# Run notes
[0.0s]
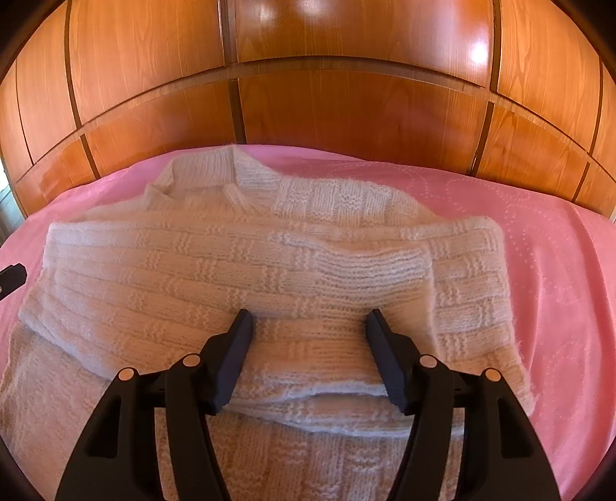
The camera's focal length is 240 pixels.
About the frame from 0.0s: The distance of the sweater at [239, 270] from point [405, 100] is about 29.2 cm.
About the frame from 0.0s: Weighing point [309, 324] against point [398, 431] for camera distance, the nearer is point [398, 431].
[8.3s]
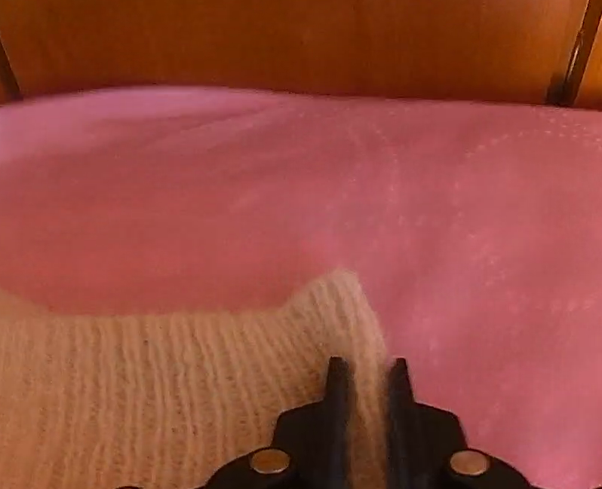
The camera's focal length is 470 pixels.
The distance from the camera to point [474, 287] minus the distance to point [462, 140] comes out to -5.5 cm.
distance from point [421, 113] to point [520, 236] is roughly 9.4 cm
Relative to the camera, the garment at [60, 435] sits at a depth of 14.2 cm.
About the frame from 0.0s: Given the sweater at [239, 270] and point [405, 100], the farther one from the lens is point [405, 100].
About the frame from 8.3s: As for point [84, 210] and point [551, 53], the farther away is point [551, 53].
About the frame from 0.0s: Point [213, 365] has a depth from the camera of 7.6 cm.
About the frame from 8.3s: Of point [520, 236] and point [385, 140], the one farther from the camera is point [385, 140].
